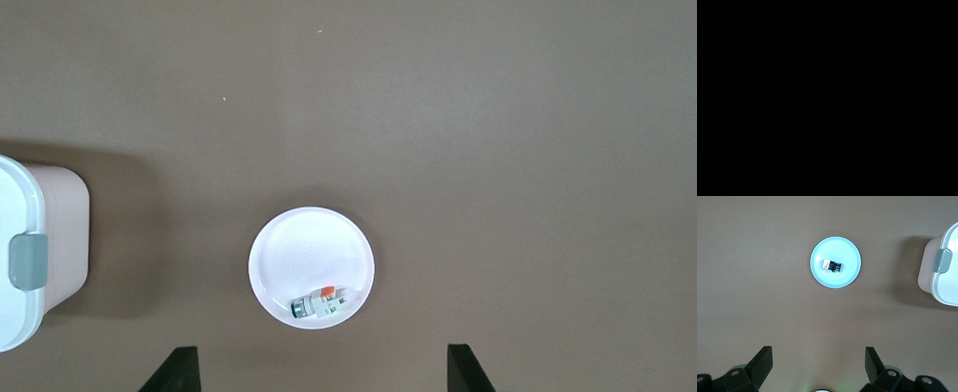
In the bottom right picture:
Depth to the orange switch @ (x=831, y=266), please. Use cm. 57.0 centimetres from the camera.
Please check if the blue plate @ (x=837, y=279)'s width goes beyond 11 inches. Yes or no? No
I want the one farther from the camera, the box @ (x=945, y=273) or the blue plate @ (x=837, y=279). The farther one is the blue plate.
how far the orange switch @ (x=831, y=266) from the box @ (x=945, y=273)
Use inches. Approximately 13.8 inches.
